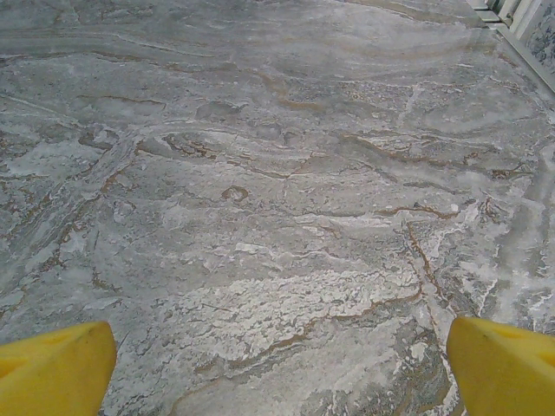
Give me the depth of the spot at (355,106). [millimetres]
245 millimetres

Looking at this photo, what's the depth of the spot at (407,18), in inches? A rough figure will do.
13 inches

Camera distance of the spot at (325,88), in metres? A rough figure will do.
0.26 metres

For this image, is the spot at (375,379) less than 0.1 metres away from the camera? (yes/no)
no

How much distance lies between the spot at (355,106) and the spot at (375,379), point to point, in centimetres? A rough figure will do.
18 centimetres

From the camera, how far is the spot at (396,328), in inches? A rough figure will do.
6 inches

